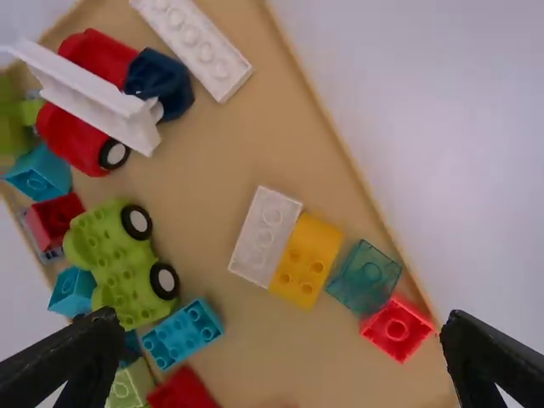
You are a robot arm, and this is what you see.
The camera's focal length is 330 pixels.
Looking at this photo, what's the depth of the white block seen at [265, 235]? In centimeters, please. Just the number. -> 22.5
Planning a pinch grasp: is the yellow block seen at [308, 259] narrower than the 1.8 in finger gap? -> Yep.
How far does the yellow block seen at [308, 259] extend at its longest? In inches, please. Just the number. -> 2.3
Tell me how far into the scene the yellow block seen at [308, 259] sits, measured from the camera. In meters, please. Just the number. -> 0.210
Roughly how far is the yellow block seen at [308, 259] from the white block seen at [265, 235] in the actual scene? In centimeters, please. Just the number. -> 3.4
